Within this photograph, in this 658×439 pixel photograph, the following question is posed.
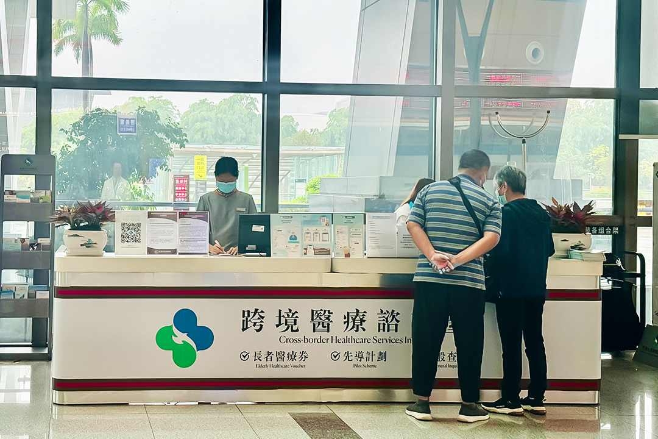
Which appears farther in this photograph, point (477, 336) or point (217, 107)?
point (217, 107)

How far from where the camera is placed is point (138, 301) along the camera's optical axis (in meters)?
5.19

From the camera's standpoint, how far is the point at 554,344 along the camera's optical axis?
552 centimetres

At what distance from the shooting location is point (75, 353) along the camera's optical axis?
516 cm

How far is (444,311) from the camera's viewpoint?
16.3 ft

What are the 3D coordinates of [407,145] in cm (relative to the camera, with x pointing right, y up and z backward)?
(78, 73, -781)

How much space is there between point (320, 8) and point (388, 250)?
312 centimetres

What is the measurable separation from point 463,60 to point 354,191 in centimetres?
167

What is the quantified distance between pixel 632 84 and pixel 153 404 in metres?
5.56

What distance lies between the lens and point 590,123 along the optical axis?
26.1 feet

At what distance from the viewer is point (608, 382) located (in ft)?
20.5

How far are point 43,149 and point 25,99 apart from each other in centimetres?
49

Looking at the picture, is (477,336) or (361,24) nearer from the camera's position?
(477,336)

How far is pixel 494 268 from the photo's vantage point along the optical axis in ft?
17.2

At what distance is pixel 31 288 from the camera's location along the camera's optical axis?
22.7 ft

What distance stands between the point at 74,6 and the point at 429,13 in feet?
11.0

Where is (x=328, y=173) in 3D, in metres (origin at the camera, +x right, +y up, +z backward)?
(-0.01, 0.45, -7.71)

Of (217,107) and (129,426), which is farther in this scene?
(217,107)

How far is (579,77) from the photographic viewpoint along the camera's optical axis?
26.1 feet

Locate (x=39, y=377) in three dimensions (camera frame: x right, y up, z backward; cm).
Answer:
(-222, -121, -608)

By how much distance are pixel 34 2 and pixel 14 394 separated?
367cm
